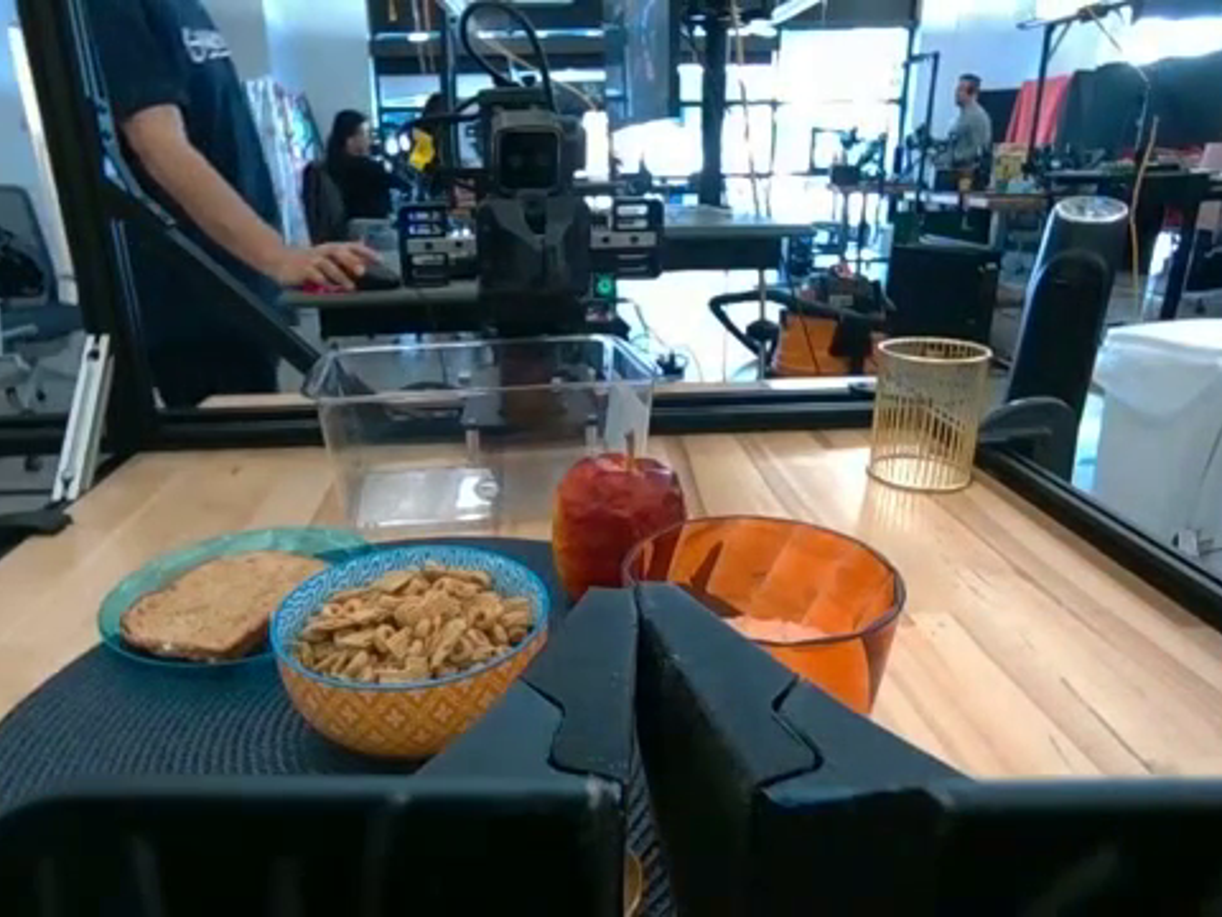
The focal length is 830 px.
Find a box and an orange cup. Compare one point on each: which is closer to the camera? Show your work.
Box: at (462, 421), depth ≈ 55.7 cm
Orange cup: at (803, 587), depth ≈ 30.1 cm
Depths: 30.1 < 55.7
Answer: orange cup
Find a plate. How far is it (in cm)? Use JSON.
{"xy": [238, 543], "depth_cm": 53.9}
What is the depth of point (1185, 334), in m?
2.36
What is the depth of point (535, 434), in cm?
57.0
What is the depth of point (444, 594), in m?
0.38
